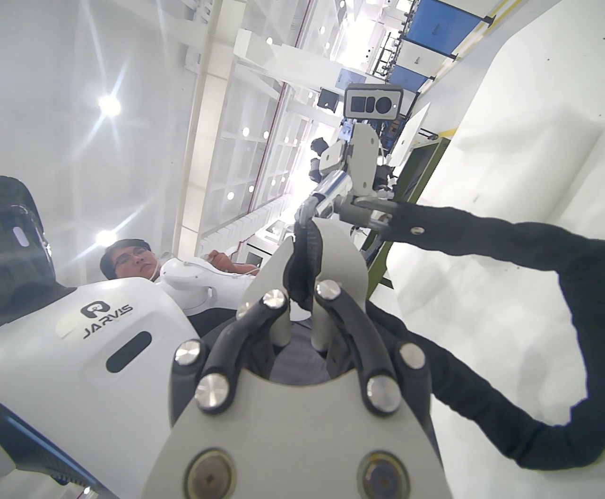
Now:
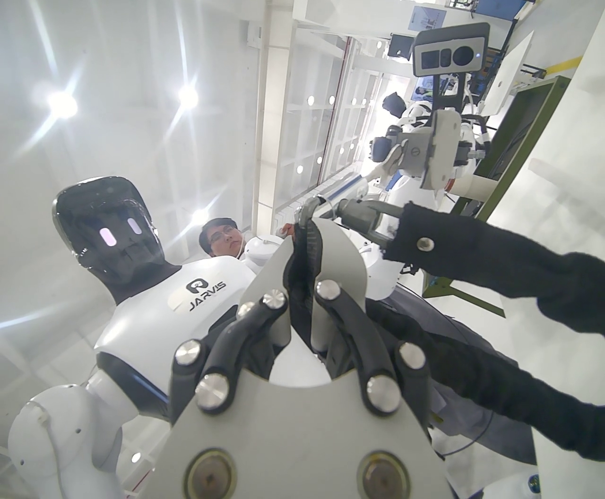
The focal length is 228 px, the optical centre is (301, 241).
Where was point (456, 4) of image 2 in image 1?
[375, 73]
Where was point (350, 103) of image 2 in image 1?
[283, 140]
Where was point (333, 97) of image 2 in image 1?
[268, 132]
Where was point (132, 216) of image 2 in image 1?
[20, 225]
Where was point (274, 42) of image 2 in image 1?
[213, 71]
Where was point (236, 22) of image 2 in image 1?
[175, 44]
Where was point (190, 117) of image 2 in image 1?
[113, 124]
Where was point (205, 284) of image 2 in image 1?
[106, 308]
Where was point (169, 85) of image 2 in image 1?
[89, 89]
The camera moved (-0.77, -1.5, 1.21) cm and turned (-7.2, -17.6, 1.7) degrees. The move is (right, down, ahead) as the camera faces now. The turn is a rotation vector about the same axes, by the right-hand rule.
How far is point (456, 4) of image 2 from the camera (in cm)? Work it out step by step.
Match in image 1: (375, 73)
Lens distortion: too large to triangulate
Depth by eye ≈ 394.7 cm
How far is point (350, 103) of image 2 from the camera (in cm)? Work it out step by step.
Match in image 1: (283, 140)
Lens distortion: small
Corrected for the turn = (283, 140) rotated by (7.2, 17.6, -1.7) degrees = (352, 100)
Disparity in y = 100 − 103 = -3 px, too small to triangulate
Depth by eye ≈ 636.6 cm
